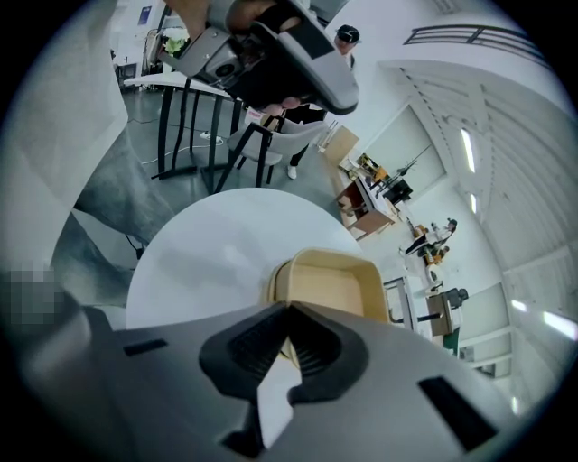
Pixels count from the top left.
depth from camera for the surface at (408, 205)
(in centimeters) 430.1 cm.
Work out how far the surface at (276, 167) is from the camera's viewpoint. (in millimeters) 1611 mm.
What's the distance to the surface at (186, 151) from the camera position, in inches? 41.7 in.
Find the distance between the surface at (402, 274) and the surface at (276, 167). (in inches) 126.0 in.
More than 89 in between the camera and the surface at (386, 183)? Yes.
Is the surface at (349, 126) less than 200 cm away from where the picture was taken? No.
